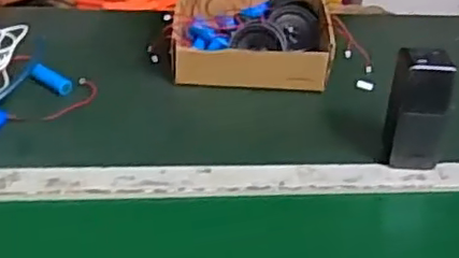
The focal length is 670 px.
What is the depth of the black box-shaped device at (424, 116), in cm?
72.1
